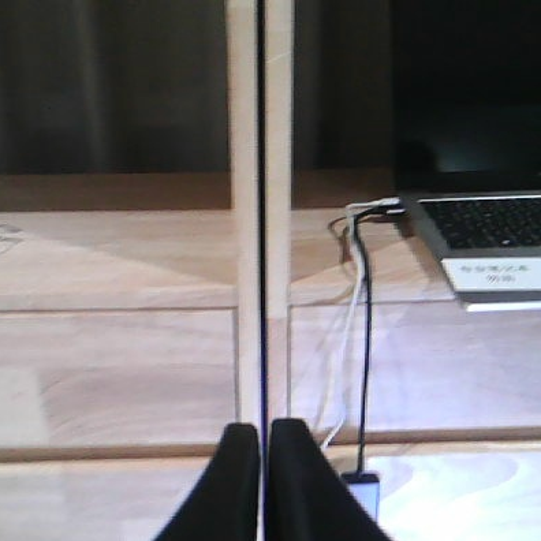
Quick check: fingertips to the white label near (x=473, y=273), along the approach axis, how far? 388 millimeters
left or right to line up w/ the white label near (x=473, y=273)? right
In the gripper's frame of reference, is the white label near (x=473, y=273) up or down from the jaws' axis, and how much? down: 101 millimeters
